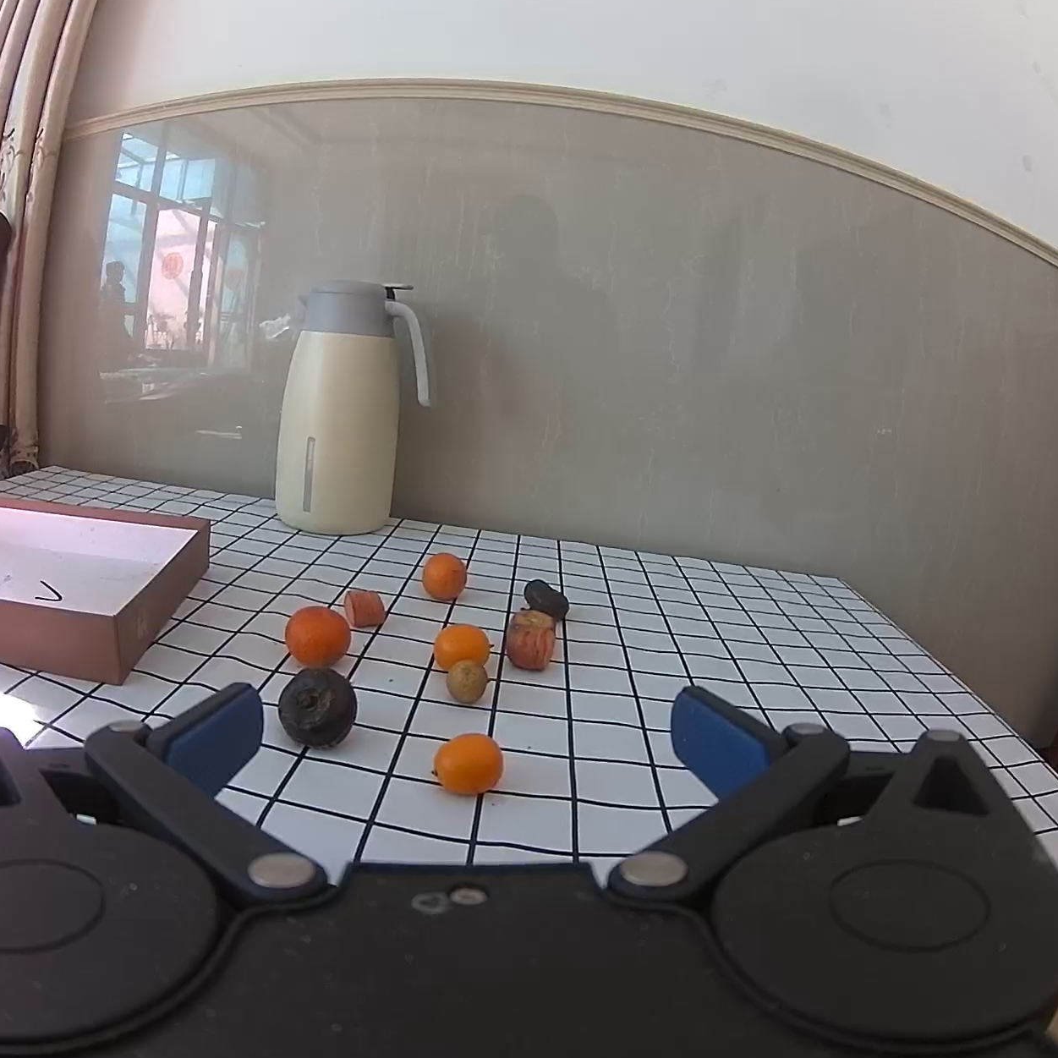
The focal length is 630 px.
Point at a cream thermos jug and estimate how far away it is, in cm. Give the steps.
Location: (342, 396)
Opposite edges: (341, 533), (370, 282)
Span in pixels = √((370 − 341)² + (533 − 282)²) = 253 px
True span ≈ 27.1 cm
Distance from the camera = focal length × true span ÷ span in pixels = 630 × 27.1 ÷ 253 = 67.5 cm
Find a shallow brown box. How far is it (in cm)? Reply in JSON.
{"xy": [51, 587], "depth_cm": 43.6}
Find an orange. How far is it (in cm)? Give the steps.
Location: (468, 763)
Opposite edges: (434, 764), (503, 764)
Span in pixels = 503 − 434 = 69 px
True span ≈ 3.4 cm
Distance from the camera = focal length × true span ÷ span in pixels = 630 × 3.4 ÷ 69 = 31.0 cm
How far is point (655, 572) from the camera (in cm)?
67.9
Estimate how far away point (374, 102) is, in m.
0.669
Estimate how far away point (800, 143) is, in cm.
61.4
